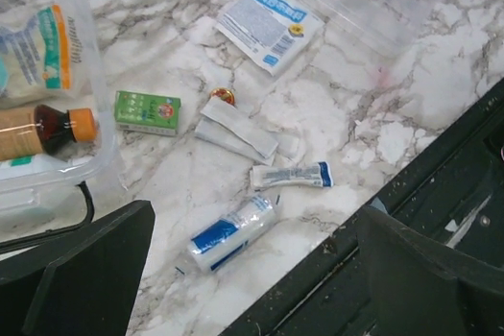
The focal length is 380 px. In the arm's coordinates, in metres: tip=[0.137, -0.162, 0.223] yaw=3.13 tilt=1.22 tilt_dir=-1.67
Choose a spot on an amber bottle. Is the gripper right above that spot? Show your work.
Amber bottle: pixel (12, 133)
Going straight down, the gripper lands at: (210, 259)
Error right in the image ≈ -0.164 m
Error up in the image ≈ 0.093 m
Image right, in the arm's axes = (cos(yaw), sin(yaw)) = (cos(3.13), sin(3.13)) = (-1.000, 0.012)
Image up, in the arm's axes = (-sin(yaw), cos(yaw)) = (-0.012, -1.000)
Move = error right * image right + error up * image up = -0.164 * (-1.000, 0.012) + 0.093 * (-0.012, -1.000) = (0.163, -0.095) m
New position = tip + move = (0.137, -0.162) + (0.163, -0.095) = (0.300, -0.257) m
Distance to move = sqrt(0.163^2 + (-0.095)^2) = 0.189 m
Lined up (within 0.02 m)? 0.189 >= 0.02, so no
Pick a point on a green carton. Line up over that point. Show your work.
Green carton: pixel (146, 113)
Going straight down, the gripper lands at: (210, 259)
Error right in the image ≈ -0.066 m
Error up in the image ≈ 0.133 m
Image right, in the arm's axes = (cos(yaw), sin(yaw)) = (cos(3.13), sin(3.13)) = (-1.000, 0.012)
Image up, in the arm's axes = (-sin(yaw), cos(yaw)) = (-0.012, -1.000)
Move = error right * image right + error up * image up = -0.066 * (-1.000, 0.012) + 0.133 * (-0.012, -1.000) = (0.064, -0.134) m
New position = tip + move = (0.137, -0.162) + (0.064, -0.134) = (0.201, -0.296) m
Distance to move = sqrt(0.064^2 + (-0.134)^2) = 0.148 m
Lined up to begin with (within 0.02 m)? 0.148 >= 0.02, so no
